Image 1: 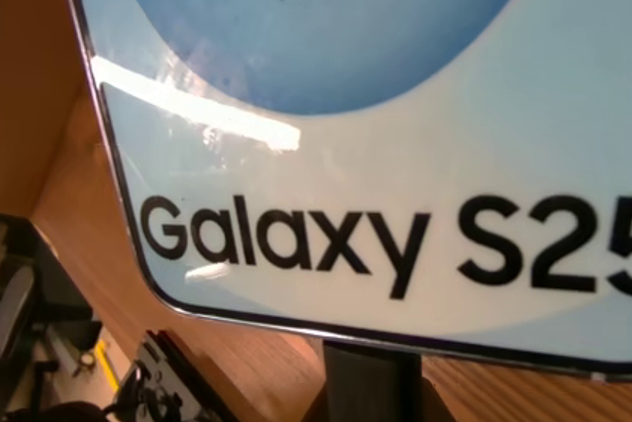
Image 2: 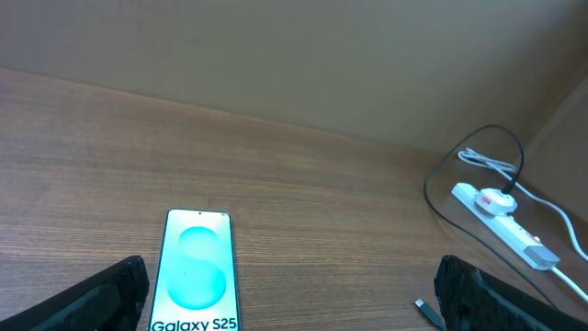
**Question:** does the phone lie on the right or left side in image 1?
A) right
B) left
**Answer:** A) right

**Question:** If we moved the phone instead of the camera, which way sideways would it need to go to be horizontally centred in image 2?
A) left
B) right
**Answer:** B) right

